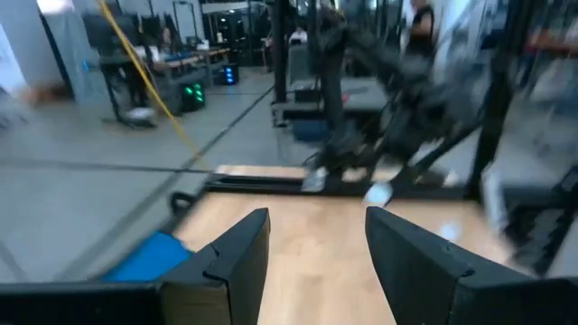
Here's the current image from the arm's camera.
At what distance from the camera does the surface at (126,272) appear?
0.50 m
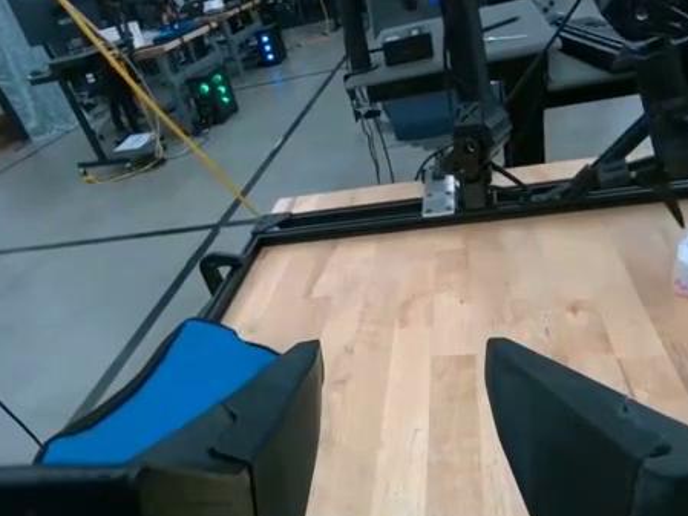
At what distance from the camera does the surface at (201,219) appear?
3.21 m
